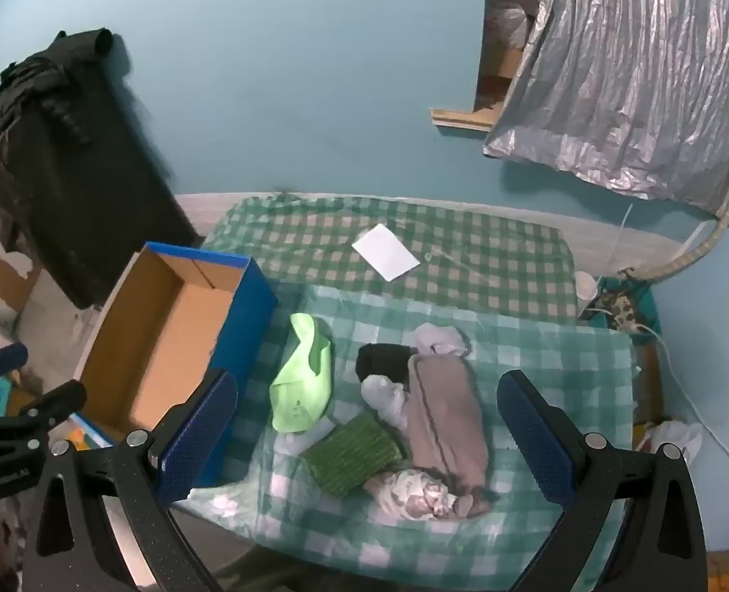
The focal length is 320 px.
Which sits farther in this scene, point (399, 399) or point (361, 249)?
point (361, 249)

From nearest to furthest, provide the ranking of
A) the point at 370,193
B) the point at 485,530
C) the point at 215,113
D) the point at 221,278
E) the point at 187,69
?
the point at 485,530 < the point at 221,278 < the point at 187,69 < the point at 215,113 < the point at 370,193

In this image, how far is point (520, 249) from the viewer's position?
0.885m

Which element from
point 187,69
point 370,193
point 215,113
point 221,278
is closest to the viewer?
point 221,278

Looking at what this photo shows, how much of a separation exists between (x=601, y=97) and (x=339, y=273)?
2.802ft

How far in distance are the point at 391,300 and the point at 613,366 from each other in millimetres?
374

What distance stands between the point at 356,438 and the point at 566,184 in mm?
891

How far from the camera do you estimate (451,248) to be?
913mm

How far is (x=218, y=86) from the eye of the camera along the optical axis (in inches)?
26.31

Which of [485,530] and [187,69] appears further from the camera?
[187,69]

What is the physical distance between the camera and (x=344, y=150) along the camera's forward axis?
838mm

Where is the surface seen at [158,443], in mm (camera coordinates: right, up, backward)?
(-55, -40, -65)

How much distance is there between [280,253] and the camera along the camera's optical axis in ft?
3.152

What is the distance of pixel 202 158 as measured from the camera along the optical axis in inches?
36.25

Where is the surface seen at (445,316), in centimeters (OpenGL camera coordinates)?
(11.7, -2.9, -45.0)

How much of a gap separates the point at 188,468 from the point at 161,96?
1075 mm

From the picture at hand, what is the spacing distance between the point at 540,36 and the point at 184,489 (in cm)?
76.7

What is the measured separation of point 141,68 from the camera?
583 millimetres

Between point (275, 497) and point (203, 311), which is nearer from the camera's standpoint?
point (275, 497)

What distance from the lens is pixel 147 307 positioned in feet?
1.478

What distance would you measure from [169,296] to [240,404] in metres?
0.254

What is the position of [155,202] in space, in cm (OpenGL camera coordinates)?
(-81.7, 35.7, -100.1)

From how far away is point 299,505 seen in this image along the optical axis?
12.96 inches
